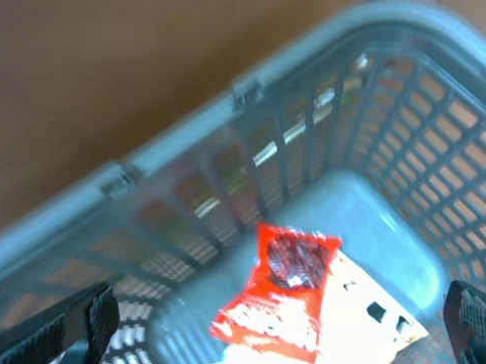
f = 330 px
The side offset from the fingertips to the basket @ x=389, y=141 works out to 5 inches to the right.
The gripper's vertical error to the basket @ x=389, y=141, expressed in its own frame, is 2 inches down.
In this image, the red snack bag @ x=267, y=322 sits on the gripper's left.
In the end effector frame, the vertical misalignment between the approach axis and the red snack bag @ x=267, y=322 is 9 inches down.
